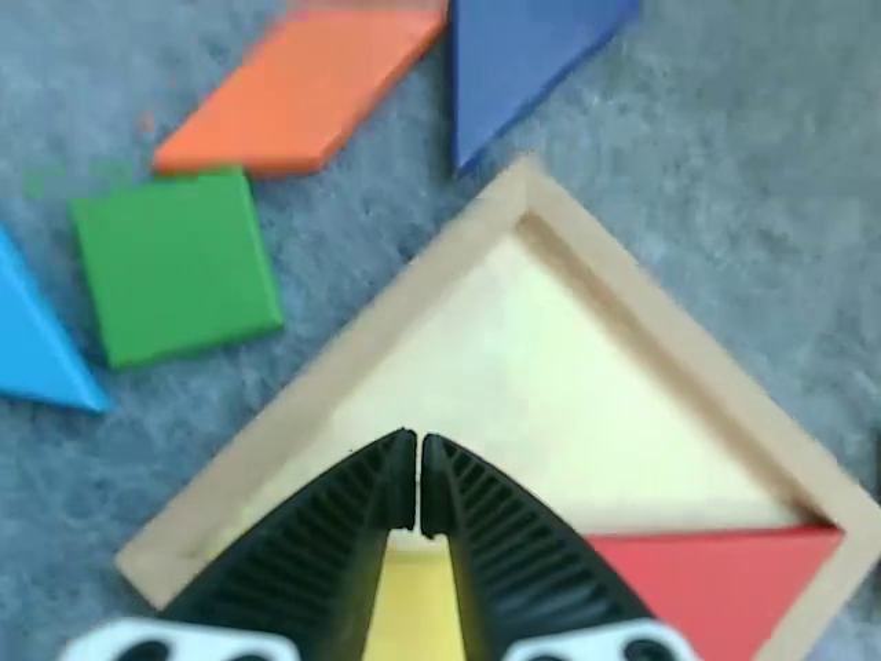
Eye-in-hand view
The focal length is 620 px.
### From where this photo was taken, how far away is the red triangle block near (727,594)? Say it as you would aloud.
Five inches.

